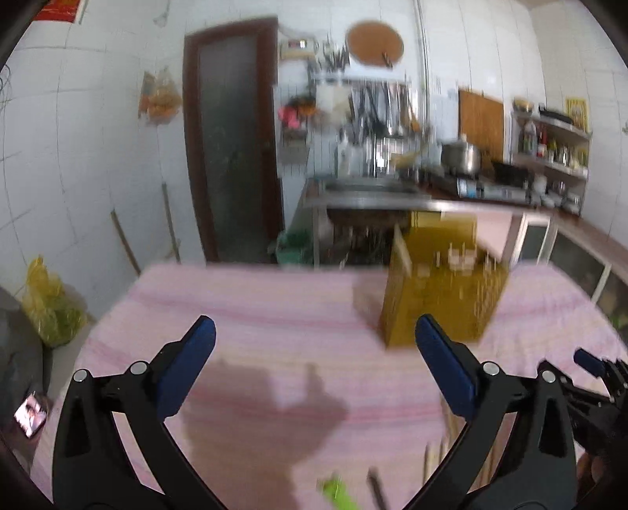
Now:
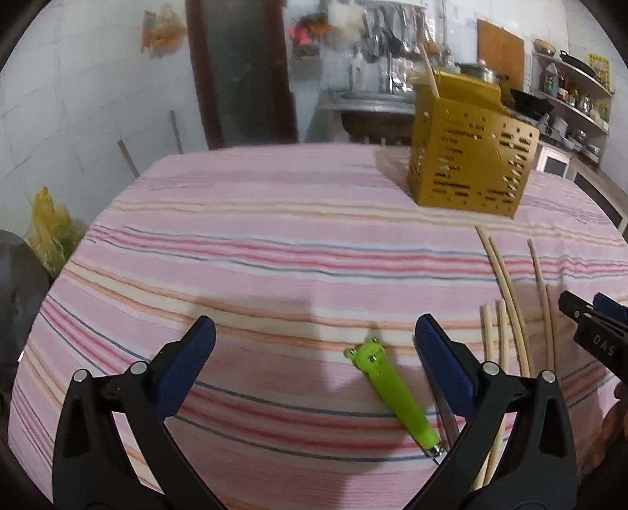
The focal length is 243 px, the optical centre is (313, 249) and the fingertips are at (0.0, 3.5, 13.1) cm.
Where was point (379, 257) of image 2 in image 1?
[345, 409]
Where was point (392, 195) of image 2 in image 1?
[363, 344]
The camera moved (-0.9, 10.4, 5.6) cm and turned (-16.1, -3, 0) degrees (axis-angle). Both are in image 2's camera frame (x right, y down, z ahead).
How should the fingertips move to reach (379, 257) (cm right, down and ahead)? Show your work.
Match in image 1: (345, 409)
Lens distortion: too large to triangulate
Depth by eye ≈ 20.6 cm
Right of the camera = (x - centre x) × depth / focal length = (379 - 313) × 20.6 / 243 = 5.6 cm
Down from the camera = (y - centre y) × depth / focal length = (257 - 249) × 20.6 / 243 = 0.7 cm
From the fingertips = (right, down, depth) - fingertips = (5.6, 0.7, 20.6) - (0.0, 3.5, 13.1) = (5.6, -2.8, 7.5) cm
Would the fingertips close on that exact spot? no
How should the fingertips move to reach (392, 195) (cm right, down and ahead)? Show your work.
Match in image 1: (363, 344)
Lens distortion: too large to triangulate
Depth by eye ≈ 27.9 cm
Right of the camera ≈ 9.6 cm
Down from the camera ≈ -6.5 cm
From the fingertips = (right, down, depth) - fingertips = (9.6, -6.5, 27.9) - (0.0, 3.5, 13.1) = (9.6, -10.0, 14.8) cm
Would the fingertips close on that exact spot? no
